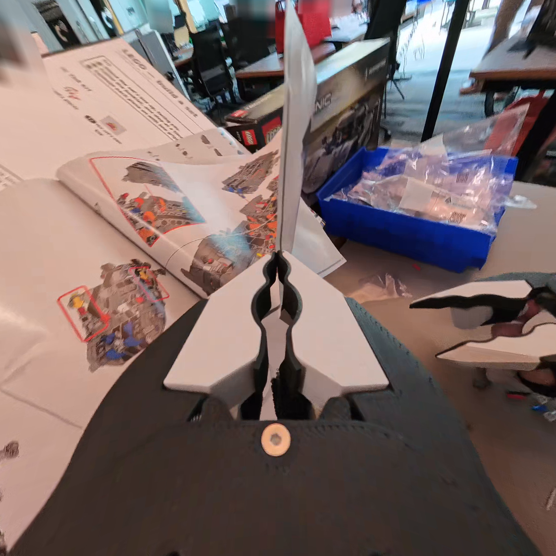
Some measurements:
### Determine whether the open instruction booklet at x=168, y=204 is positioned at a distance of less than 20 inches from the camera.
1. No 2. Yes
2.

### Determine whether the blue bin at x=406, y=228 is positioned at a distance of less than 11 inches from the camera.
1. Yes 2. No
2.

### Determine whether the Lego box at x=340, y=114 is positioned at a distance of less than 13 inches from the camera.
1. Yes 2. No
2.

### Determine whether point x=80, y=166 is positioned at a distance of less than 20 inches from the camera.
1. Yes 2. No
1.

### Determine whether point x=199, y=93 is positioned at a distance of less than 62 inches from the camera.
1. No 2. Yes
1.

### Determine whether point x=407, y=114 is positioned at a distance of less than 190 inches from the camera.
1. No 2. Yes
2.

